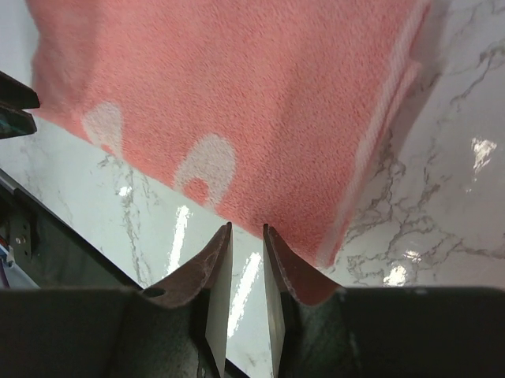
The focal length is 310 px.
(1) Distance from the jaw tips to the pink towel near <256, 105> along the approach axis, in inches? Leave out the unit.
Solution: 1.9
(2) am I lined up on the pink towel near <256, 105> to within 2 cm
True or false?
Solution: false
